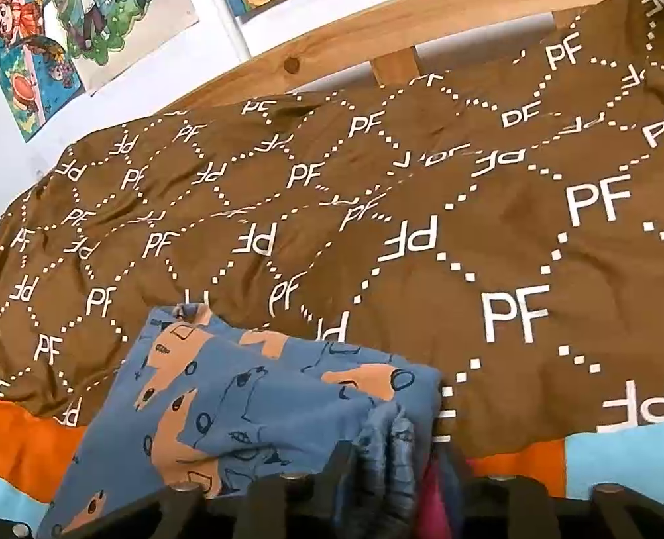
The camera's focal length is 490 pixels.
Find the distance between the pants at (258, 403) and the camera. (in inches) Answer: 7.7
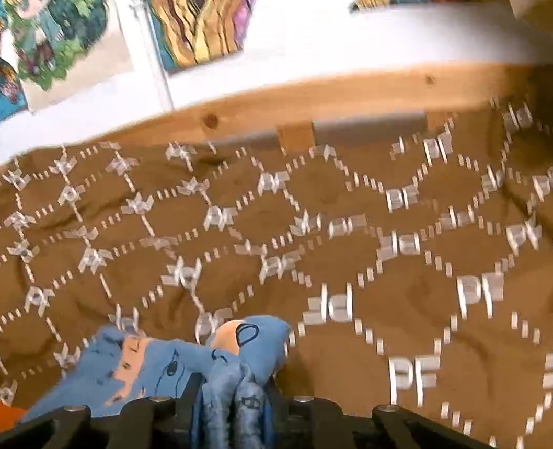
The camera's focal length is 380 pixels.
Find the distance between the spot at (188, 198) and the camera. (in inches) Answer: 17.5
